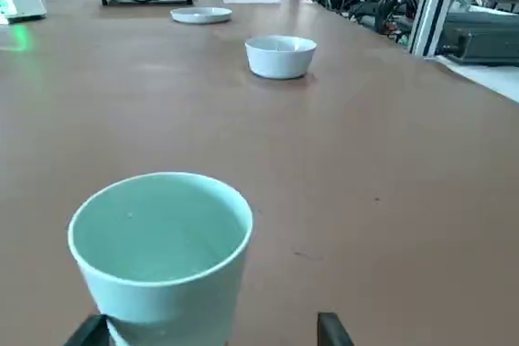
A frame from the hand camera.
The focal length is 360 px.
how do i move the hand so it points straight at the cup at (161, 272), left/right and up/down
left by 3.3 cm / up by 0.4 cm
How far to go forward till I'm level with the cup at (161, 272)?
4.4 cm
